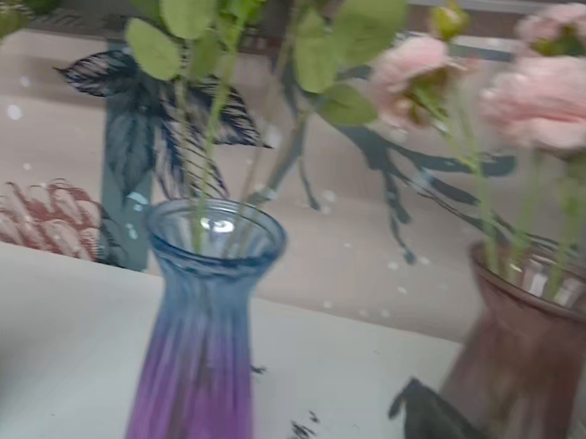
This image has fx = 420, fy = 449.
How far away from the viewer does pixel 93,65 sit?
Roughly 0.553 meters
How far away from the viewer does pixel 419,264 sit?
Roughly 0.647 meters
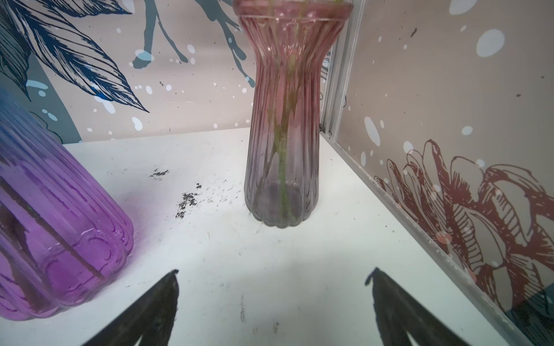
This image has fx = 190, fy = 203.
How far away from the viewer does pixel 297,32 sit?
Roughly 0.140 meters
How far away from the viewer does pixel 175,95 sit?
Roughly 0.421 meters
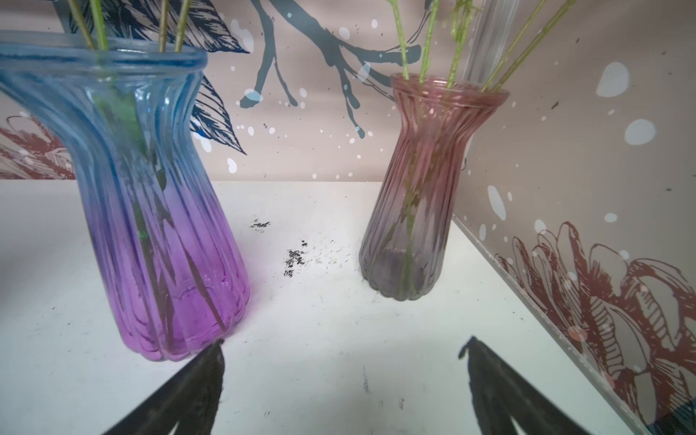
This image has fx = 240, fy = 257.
How far away from the viewer does pixel 257,98 sit?
Roughly 0.439 meters
How far away from the viewer does pixel 534,357 sit?
Roughly 0.250 meters
